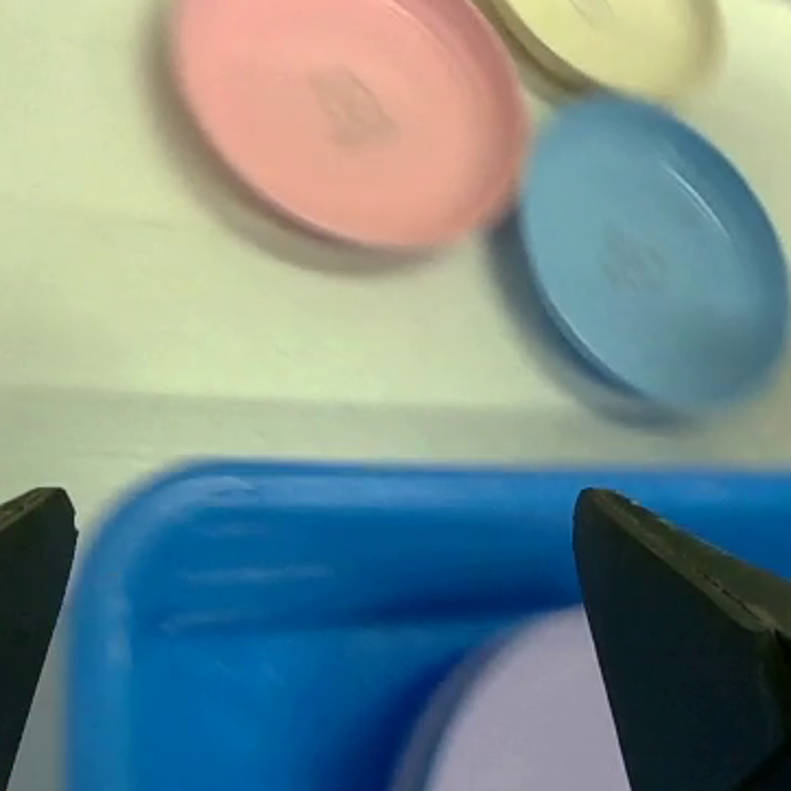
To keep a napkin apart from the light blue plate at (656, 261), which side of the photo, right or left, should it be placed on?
Left

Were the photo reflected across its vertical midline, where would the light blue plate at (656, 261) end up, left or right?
Left

